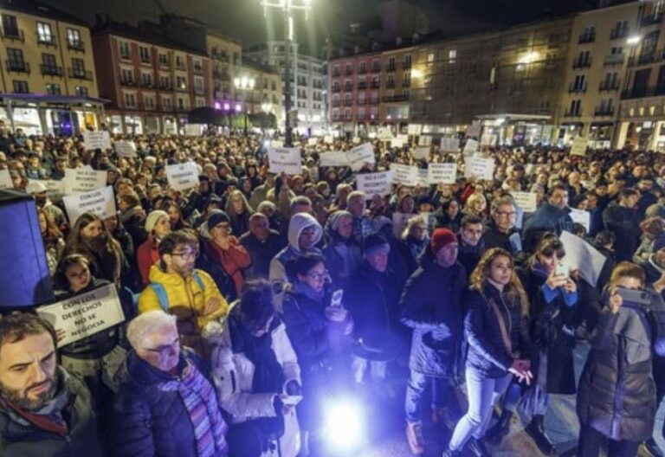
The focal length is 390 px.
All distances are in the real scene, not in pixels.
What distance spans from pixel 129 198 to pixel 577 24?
49639 mm

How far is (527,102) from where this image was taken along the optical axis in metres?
45.2

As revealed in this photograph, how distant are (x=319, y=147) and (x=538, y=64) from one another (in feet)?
117

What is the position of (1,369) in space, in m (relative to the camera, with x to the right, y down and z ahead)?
(-1.40, 0.59, 1.64)

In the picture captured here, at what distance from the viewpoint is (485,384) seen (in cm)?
310

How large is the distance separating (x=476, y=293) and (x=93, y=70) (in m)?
49.3

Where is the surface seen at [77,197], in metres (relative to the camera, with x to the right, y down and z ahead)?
(-2.91, -0.35, 4.45)

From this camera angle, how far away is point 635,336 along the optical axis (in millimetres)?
2686

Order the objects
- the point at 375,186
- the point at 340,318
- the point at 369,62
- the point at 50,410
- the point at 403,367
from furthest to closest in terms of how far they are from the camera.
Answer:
the point at 369,62
the point at 375,186
the point at 403,367
the point at 340,318
the point at 50,410

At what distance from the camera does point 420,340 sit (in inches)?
137

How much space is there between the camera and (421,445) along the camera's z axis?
11.3ft

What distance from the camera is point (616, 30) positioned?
39000 mm

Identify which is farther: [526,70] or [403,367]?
[526,70]

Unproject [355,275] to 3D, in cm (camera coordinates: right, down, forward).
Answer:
(22, 45, 368)

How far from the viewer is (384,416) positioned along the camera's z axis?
3.93 m

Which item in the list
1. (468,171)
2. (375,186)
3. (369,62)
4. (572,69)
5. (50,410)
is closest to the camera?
(50,410)

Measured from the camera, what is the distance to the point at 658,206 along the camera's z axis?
5.35 m

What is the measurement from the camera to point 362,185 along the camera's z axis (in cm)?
655

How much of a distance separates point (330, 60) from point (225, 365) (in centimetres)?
7209

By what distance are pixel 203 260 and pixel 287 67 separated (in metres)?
7.55

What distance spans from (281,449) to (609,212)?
6.18 m

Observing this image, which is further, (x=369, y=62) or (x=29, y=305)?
(x=369, y=62)

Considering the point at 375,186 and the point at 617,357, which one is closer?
the point at 617,357
